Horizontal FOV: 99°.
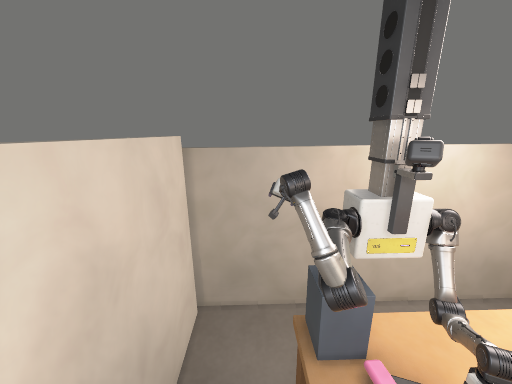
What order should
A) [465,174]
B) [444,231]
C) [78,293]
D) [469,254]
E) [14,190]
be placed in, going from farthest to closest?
[469,254], [465,174], [444,231], [78,293], [14,190]

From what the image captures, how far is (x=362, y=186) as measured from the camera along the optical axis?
6.472 feet

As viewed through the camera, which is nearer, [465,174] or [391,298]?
[465,174]

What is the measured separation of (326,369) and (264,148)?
147.8cm

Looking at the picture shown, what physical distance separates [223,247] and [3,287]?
1658 mm

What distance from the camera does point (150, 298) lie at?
3.897 ft

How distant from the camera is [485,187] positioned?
6.572ft

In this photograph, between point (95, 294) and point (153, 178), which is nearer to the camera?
point (95, 294)

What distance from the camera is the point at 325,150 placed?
6.173 feet

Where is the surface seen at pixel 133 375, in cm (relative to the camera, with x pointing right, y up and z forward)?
(-56.2, -84.2, 100.9)

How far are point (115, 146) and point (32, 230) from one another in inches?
17.65

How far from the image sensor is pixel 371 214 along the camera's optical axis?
0.892 metres

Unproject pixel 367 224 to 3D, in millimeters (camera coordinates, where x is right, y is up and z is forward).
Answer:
(458, -134, 903)

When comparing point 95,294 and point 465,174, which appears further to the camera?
point 465,174

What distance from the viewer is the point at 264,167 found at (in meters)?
1.907

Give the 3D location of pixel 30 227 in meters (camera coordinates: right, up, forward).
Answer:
(-0.565, -0.089, 0.551)

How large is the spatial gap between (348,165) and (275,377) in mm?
1745

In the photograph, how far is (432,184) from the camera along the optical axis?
1984 mm

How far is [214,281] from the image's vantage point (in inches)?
86.29

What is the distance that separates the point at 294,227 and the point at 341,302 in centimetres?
149.7

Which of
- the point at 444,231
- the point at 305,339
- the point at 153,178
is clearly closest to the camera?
the point at 444,231

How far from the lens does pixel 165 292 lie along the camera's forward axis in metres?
1.393

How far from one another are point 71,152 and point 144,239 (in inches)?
22.92
